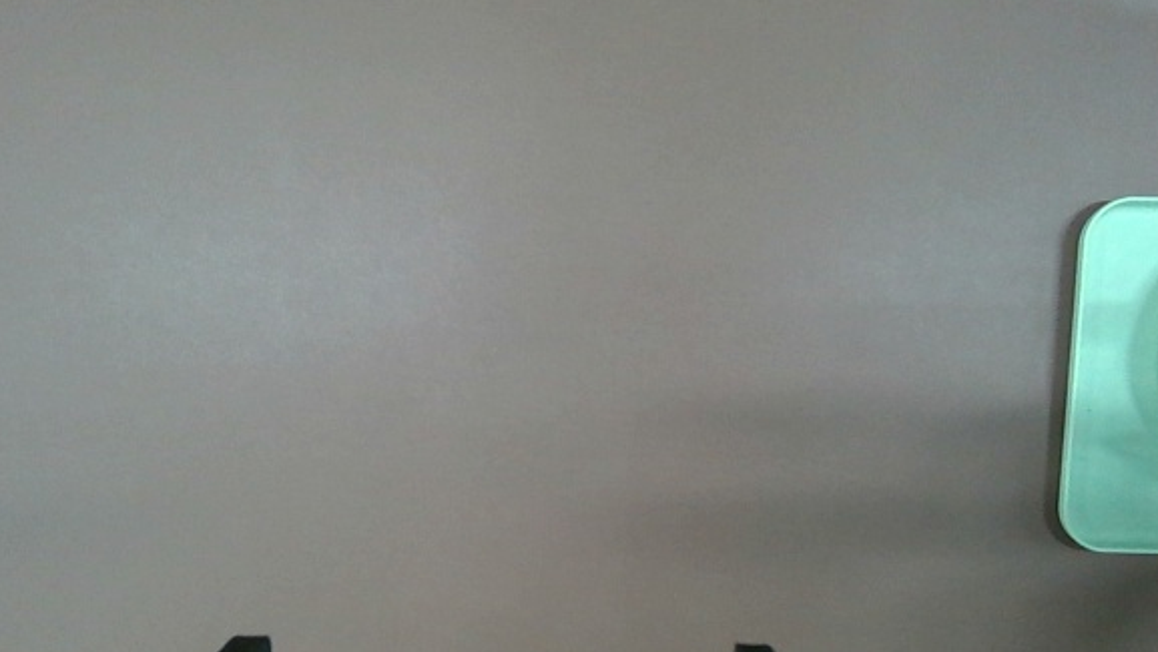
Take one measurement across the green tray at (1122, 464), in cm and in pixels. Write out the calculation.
True size ≈ 26.6 cm
Opposite edges: (1122, 199), (1122, 550)
Size in the image = 550 - 199 = 351 px
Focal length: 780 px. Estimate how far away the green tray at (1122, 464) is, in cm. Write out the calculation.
Depth = focal length × true size / size in the image = 780 × 26.6 / 351 = 59.1 cm
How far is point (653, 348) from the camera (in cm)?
58.2
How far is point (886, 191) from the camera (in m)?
0.574
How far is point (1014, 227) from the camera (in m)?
0.577
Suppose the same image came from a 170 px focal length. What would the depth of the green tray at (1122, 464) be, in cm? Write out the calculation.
Depth = focal length × true size / size in the image = 170 × 26.6 / 351 = 12.9 cm
